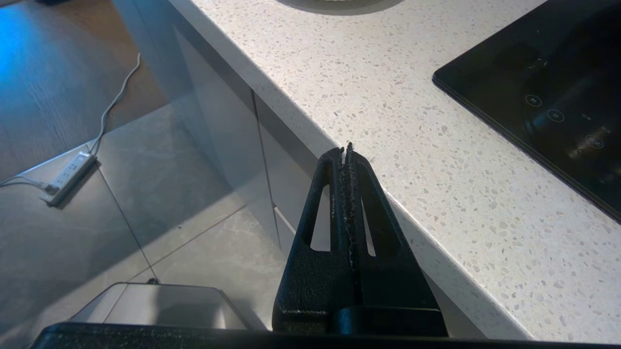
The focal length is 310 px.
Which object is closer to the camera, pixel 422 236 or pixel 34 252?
pixel 422 236

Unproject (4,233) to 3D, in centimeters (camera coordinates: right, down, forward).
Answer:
(-100.4, 18.5, 100.5)

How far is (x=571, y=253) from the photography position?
0.19 m

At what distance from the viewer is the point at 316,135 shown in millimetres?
239

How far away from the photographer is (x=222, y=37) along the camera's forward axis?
0.937 feet

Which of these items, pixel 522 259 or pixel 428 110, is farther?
pixel 428 110

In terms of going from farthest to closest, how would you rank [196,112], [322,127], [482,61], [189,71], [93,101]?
[93,101] → [196,112] → [189,71] → [482,61] → [322,127]

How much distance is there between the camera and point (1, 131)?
121.1cm

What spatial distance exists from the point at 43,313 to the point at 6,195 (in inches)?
18.50

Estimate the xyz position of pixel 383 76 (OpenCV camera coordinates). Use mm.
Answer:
(59, -83, 258)

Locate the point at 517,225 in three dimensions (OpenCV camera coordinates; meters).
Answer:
(0.130, 0.031, 0.196)

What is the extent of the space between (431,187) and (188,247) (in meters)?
0.98

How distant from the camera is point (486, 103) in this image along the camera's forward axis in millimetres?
241

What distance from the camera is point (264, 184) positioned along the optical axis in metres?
0.61

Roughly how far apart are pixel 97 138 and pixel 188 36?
39.65 inches

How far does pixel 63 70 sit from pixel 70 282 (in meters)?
0.99

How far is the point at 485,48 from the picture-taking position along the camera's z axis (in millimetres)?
274

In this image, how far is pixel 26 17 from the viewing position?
153.2 cm

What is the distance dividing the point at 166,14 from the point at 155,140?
84.4cm

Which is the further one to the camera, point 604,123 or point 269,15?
point 269,15

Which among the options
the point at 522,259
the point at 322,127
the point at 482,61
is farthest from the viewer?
the point at 482,61

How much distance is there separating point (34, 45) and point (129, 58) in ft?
1.48

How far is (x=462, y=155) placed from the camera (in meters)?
0.22
